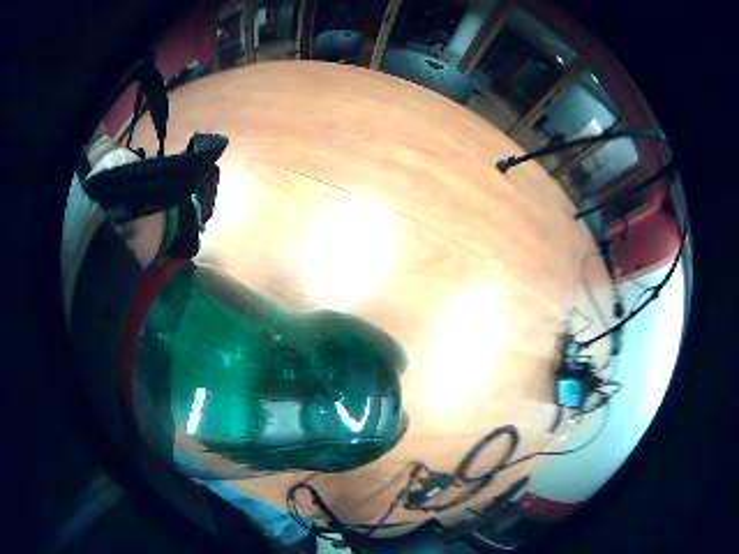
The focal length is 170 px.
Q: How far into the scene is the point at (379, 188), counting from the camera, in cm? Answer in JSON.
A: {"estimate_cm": 26.5}
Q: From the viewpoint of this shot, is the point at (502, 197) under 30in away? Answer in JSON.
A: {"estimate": true}
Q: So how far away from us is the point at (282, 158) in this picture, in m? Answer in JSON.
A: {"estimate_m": 0.241}
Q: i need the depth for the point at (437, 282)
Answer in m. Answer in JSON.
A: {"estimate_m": 0.252}
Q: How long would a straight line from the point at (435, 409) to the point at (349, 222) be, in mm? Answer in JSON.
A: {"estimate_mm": 312}
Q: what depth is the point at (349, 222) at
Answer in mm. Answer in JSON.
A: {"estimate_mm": 241}
